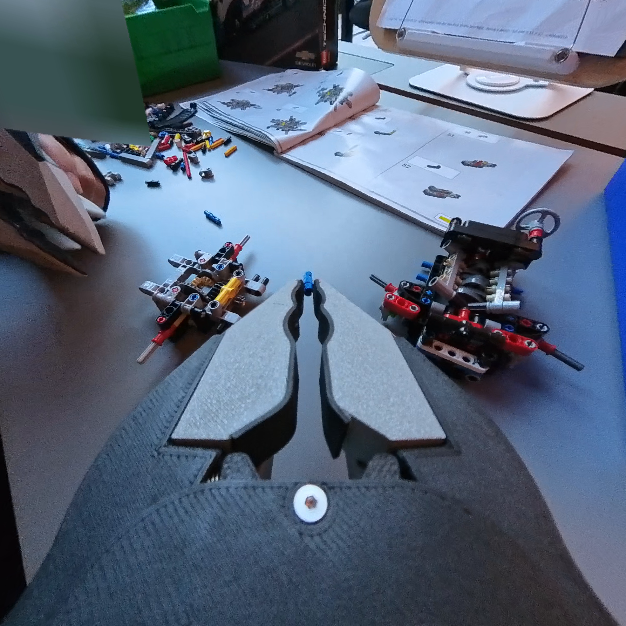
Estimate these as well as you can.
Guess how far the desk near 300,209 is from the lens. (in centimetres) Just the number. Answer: 28.8
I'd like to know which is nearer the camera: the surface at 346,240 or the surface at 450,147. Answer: surface at 346,240
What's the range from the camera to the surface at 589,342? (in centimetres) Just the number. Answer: 18.7
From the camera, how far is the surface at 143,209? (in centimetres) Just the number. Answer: 30.5
